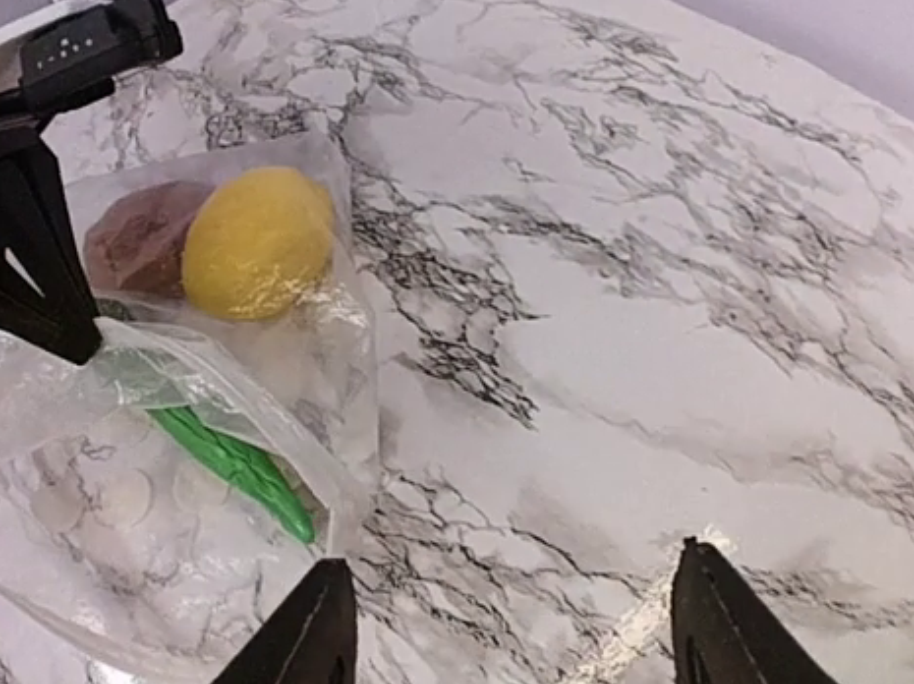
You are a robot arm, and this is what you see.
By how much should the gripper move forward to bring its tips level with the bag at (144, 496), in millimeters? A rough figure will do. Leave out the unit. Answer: 134
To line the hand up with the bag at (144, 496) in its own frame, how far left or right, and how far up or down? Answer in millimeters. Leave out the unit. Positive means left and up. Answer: [167, -137]
